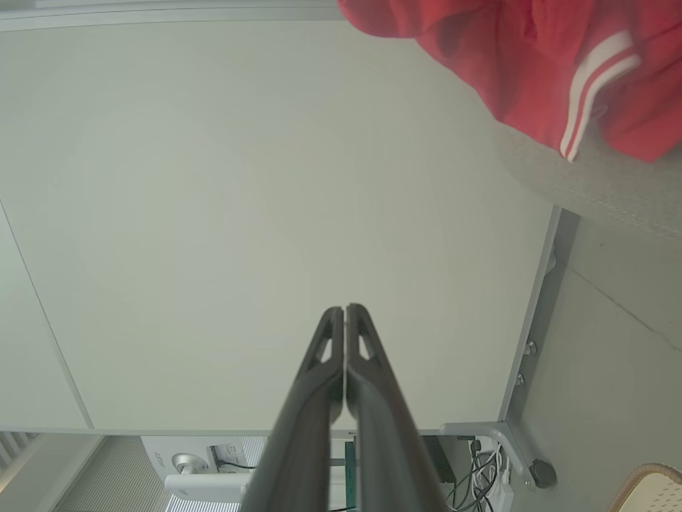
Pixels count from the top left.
the surface at 338,260 distance from lens:
783 millimetres
greater camera distance (the surface at 251,387, the surface at 656,153):
the surface at 251,387
the surface at 193,273–the surface at 338,260 distance:
328 millimetres
measured distance the surface at 219,272 to the surface at 251,387:
335 millimetres
range to the surface at 219,272:
790 millimetres
direct distance the surface at 496,321–the surface at 656,153:
725 millimetres
the surface at 496,321 depth:
842 millimetres
sensor-to-surface at 193,273 distance:
790 millimetres
